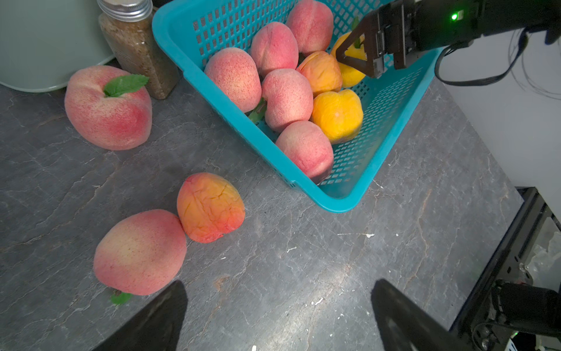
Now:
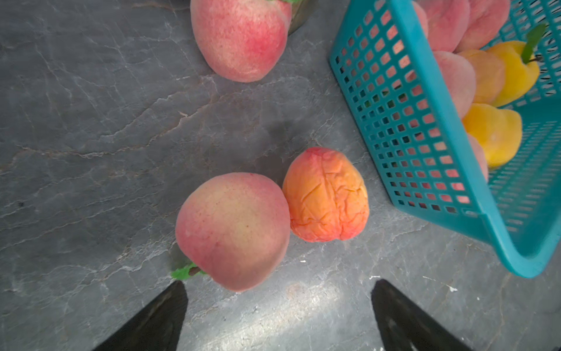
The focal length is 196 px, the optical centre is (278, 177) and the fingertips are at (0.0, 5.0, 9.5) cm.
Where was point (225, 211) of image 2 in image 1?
[113, 245]
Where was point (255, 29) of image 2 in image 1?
[110, 120]
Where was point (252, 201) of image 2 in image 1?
[133, 232]
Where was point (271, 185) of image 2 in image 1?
[158, 214]
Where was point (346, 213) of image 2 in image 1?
[212, 214]
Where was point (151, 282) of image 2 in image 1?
[100, 313]
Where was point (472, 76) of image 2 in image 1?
[300, 79]
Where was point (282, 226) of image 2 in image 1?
[163, 239]
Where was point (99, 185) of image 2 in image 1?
[43, 259]
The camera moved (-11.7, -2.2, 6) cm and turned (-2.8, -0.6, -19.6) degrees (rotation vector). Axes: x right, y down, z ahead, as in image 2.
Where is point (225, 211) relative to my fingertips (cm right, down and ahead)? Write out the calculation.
Same point in image 1: (113, 245)
Lens distortion: small
Corrected for the turn = (113, 245) rotated by (2.8, 0.6, 19.6) degrees = (106, 177)
Shift in x = 106 - 225 = -119 px
Pixels from centre = 106 - 278 = -172 px
Depth = (focal length · move right - pixels from centre · move ahead) / shift = (196 · (-11.7) - (-172) · 6) / (-119) = (-2293.2 - (-1032)) / (-119) = -1261.2 / (-119) = 10.6 cm
Right of the camera ≈ -2.8 cm
Down from the camera ≈ 1.7 cm
From the fingertips = (right, down, depth) - fingertips = (-2.8, 1.7, 10.6) - (0.0, 5.0, 9.5) = (-2.8, -3.3, 1.1) cm
Is that point where the fingertips would close? no
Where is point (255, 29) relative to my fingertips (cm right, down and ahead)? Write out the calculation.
Same point in image 1: (110, 120)
Lens distortion: small
Corrected for the turn = (110, 120) rotated by (2.8, 0.6, 19.6) degrees = (141, 56)
Shift in x = 141 - 255 = -114 px
Pixels from centre = 141 - 278 = -137 px
Depth = (focal length · move right - pixels from centre · move ahead) / shift = (196 · (-11.7) - (-137) · 6) / (-114) = (-2293.2 - (-822)) / (-114) = -1471.2 / (-114) = 12.9 cm
Right of the camera ≈ -1.5 cm
Down from the camera ≈ -9.1 cm
From the fingertips = (right, down, depth) - fingertips = (-1.5, -9.1, 12.9) - (0.0, 5.0, 9.5) = (-1.5, -14.1, 3.4) cm
Is that point where the fingertips would close? no
